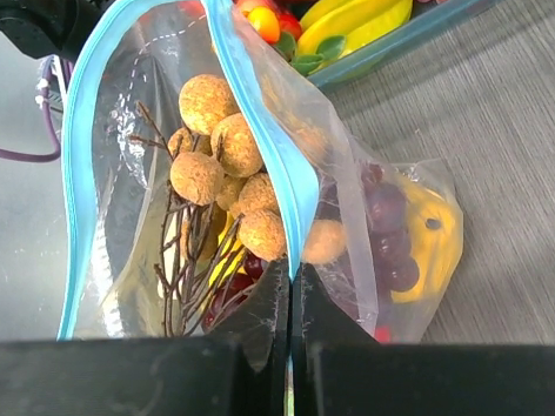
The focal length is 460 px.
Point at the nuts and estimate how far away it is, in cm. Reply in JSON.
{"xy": [207, 102], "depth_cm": 18.6}
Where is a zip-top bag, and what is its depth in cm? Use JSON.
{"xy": [125, 173], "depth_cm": 19.6}
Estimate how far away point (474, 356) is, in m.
0.035
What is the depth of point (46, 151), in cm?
52.1
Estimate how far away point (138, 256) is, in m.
0.188
